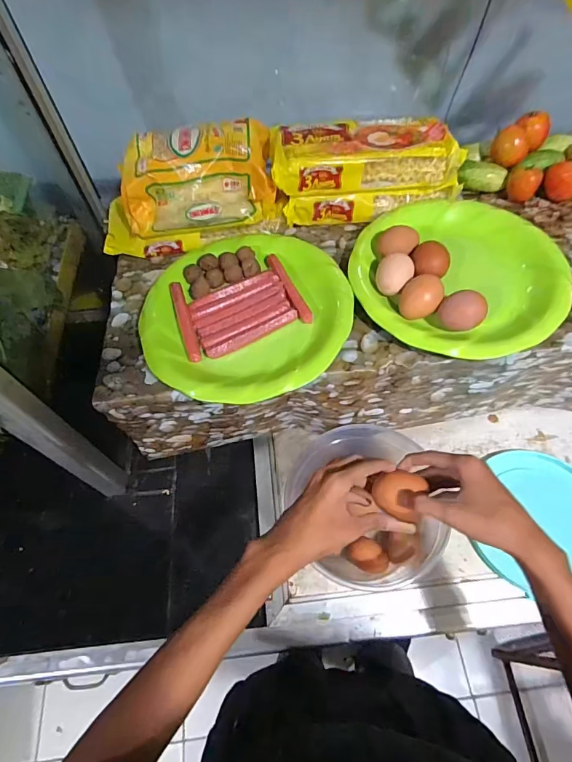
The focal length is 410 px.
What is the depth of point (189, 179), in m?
0.482
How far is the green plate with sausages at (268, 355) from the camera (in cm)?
47.5
